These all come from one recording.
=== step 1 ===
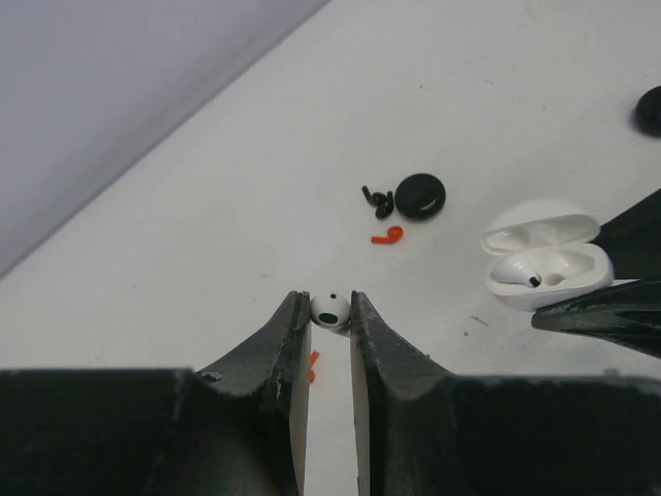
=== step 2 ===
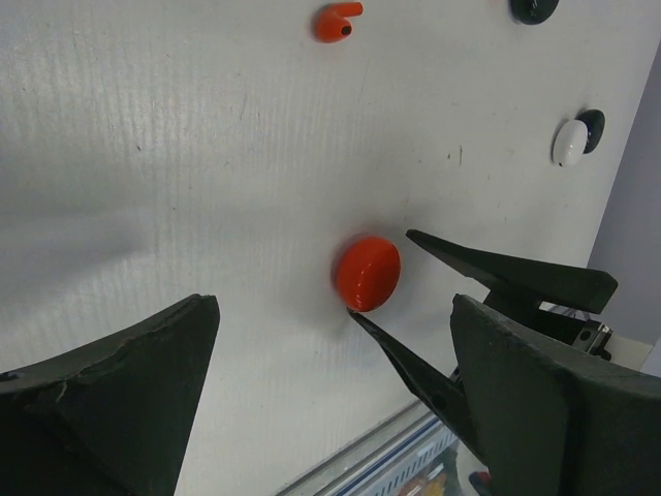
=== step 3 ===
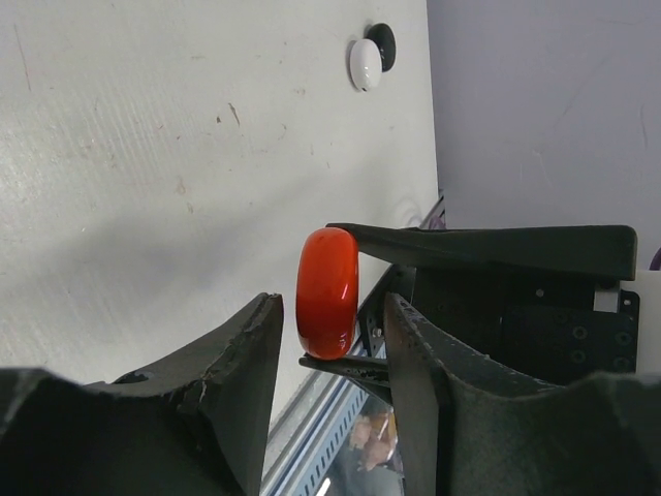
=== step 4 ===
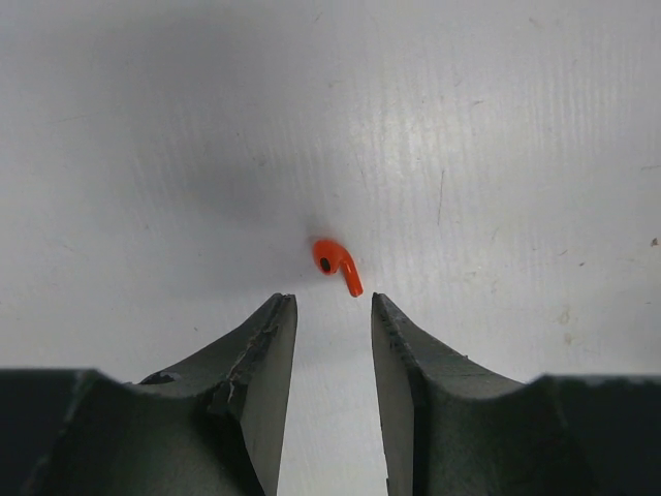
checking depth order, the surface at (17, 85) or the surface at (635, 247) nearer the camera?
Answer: the surface at (17, 85)
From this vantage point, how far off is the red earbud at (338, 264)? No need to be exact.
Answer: 7in
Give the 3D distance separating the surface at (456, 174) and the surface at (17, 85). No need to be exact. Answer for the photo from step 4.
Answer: 7in
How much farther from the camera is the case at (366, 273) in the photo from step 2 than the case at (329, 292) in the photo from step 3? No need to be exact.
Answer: 4in
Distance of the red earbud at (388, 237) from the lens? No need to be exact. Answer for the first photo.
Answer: 16in
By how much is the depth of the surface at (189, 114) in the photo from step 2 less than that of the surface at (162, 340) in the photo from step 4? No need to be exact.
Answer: 1in
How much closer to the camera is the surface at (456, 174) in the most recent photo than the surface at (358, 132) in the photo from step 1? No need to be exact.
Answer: 12in
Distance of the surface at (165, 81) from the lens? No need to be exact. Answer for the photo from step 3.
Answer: 9in
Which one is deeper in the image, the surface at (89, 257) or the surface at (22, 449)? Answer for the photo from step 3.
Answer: the surface at (89, 257)
